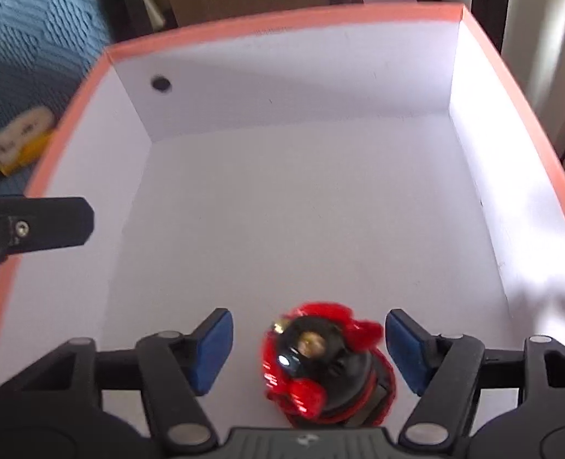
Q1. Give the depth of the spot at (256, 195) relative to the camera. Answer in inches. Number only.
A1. 12.8

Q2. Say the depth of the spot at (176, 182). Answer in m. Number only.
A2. 0.337

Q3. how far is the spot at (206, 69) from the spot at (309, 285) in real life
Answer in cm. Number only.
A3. 19.6

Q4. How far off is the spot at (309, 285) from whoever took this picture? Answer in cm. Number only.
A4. 27.6

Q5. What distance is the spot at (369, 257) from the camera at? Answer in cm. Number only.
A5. 28.0

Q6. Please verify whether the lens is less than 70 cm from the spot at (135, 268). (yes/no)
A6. yes

